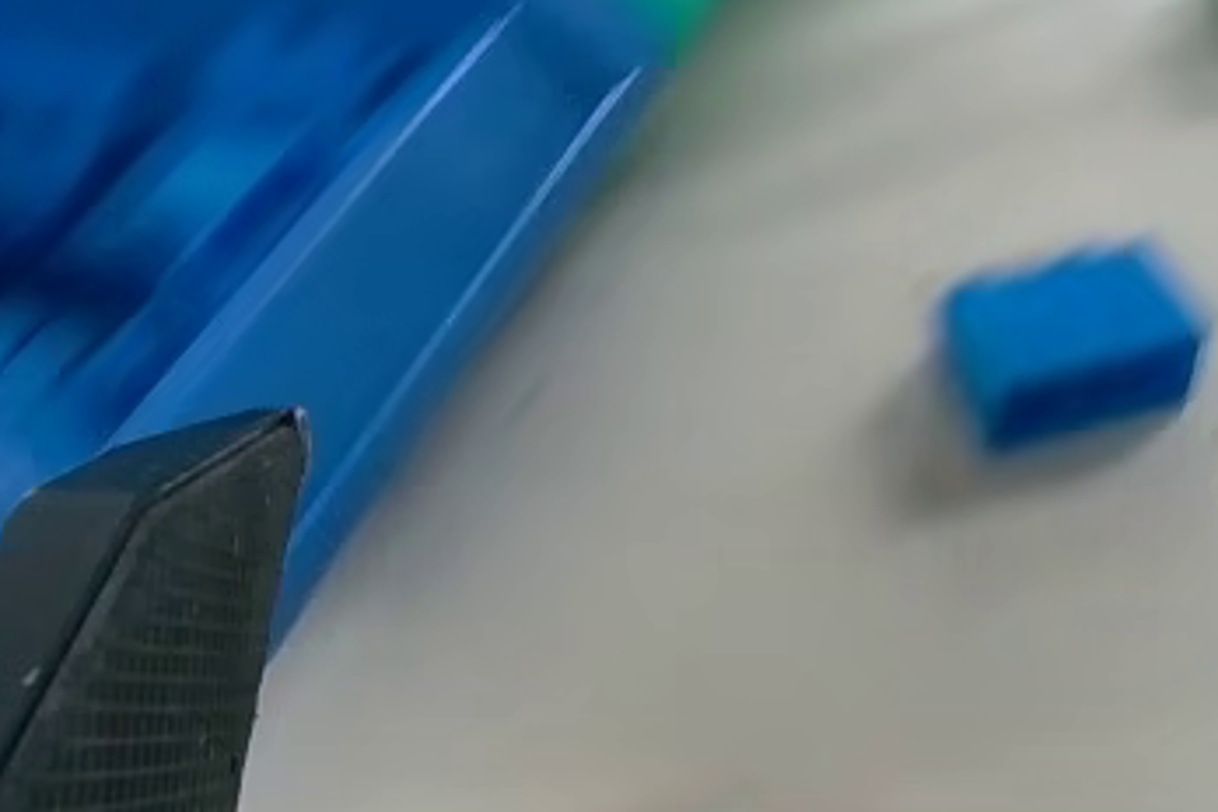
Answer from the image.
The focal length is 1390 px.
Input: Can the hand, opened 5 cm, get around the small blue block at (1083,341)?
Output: Yes.
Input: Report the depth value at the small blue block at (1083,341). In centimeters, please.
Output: Approx. 18.8 cm.
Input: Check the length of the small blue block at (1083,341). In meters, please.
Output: Approx. 0.034 m.
